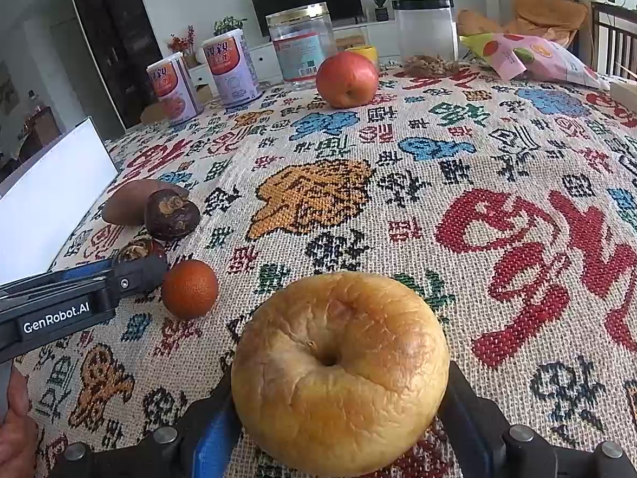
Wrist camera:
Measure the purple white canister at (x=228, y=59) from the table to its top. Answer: It's 0.112 metres tall.
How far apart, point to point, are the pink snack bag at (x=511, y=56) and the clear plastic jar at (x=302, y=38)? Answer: 0.277 metres or so.
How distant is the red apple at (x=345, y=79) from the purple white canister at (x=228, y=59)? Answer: roughly 0.217 metres
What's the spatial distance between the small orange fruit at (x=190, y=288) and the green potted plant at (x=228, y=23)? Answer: 3.078 metres
